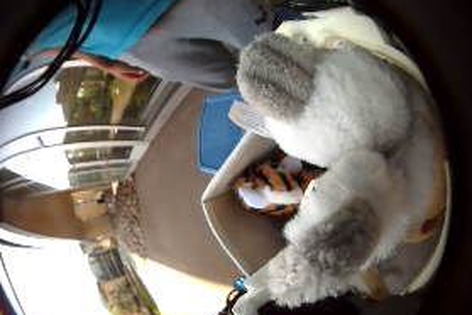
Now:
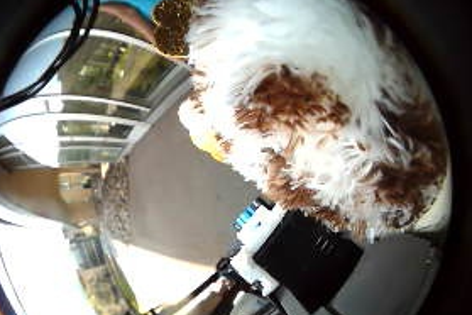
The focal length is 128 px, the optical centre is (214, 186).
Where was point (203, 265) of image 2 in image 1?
[216, 282]
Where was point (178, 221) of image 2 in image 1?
[188, 239]
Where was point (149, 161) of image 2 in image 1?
[154, 179]
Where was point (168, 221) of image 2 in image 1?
[179, 238]
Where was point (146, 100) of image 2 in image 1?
[140, 120]
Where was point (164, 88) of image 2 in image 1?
[156, 104]
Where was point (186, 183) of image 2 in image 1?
[192, 202]
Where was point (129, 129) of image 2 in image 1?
[129, 150]
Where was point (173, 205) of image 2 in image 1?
[182, 224]
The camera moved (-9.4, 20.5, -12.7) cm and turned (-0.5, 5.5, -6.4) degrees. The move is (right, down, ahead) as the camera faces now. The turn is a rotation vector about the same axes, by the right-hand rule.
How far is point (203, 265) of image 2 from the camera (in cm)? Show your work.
In image 1: (216, 282)
Lens distortion: too large to triangulate
Depth by eye: about 177.9 cm
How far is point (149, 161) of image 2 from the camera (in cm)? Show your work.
In image 1: (154, 179)
Lens distortion: too large to triangulate
Depth by eye: about 251.9 cm
